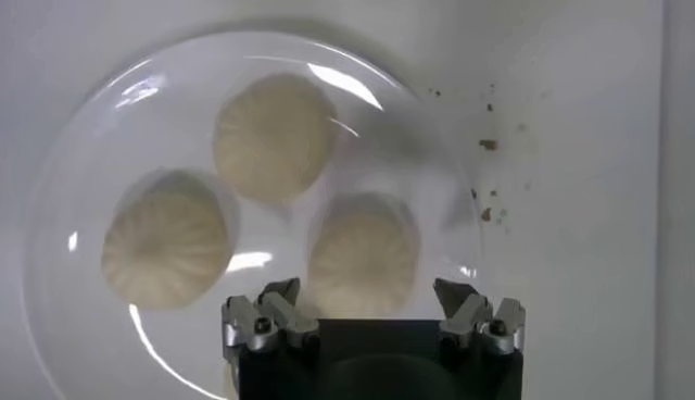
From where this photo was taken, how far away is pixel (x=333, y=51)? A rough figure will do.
24 centimeters
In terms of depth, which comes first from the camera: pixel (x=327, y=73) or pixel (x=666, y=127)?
pixel (x=327, y=73)
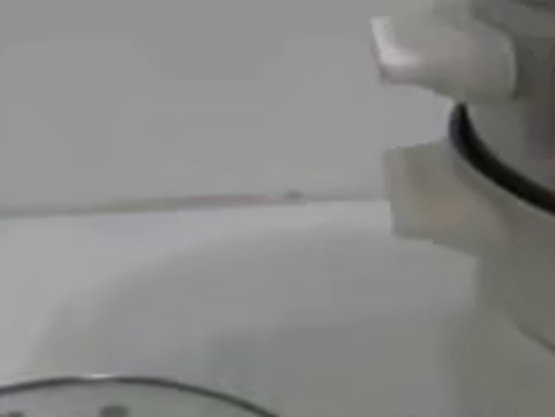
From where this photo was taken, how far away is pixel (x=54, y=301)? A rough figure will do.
56 centimeters
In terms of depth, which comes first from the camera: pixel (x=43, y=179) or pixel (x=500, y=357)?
pixel (x=500, y=357)
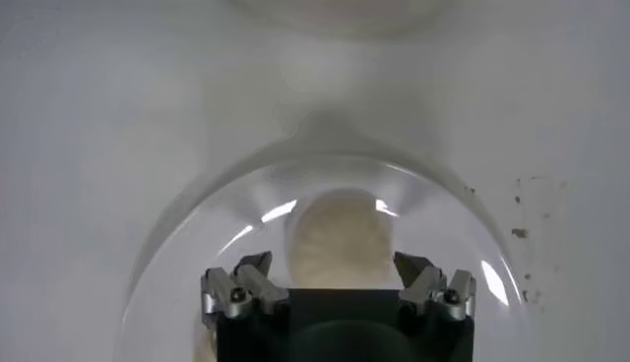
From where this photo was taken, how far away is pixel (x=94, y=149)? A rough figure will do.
25 centimeters
